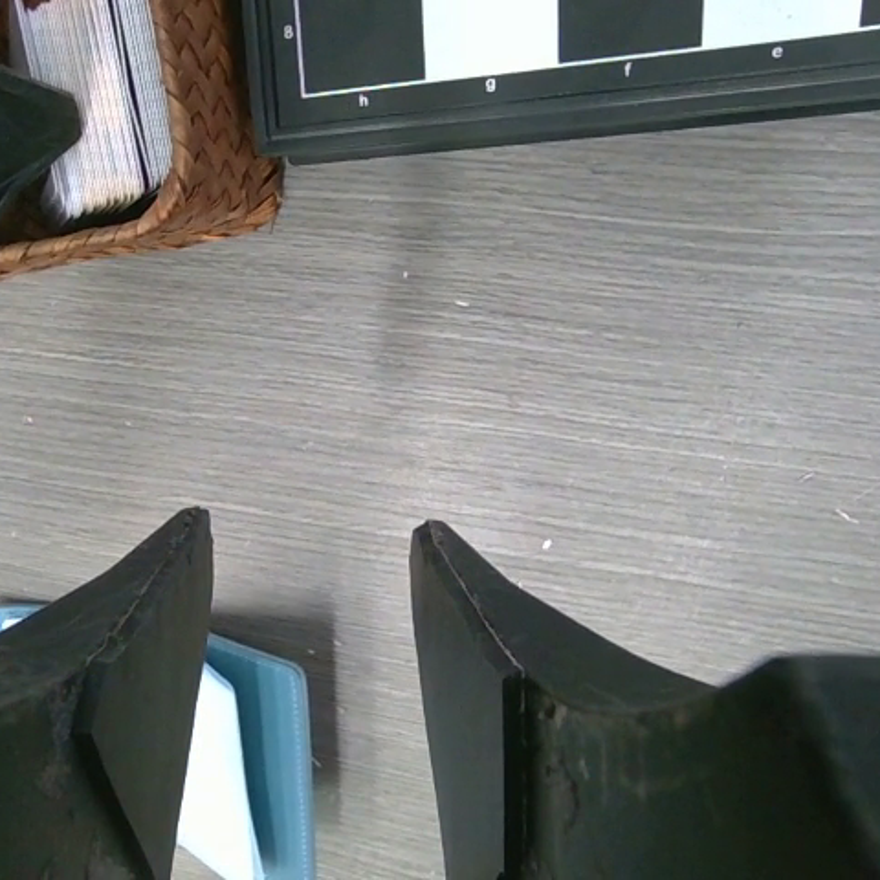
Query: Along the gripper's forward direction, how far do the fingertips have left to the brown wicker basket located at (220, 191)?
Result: Still 11.3 cm.
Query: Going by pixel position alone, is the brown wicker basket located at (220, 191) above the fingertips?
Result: Yes.
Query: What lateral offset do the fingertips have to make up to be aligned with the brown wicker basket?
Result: Best guess: 2.7 cm to the left.
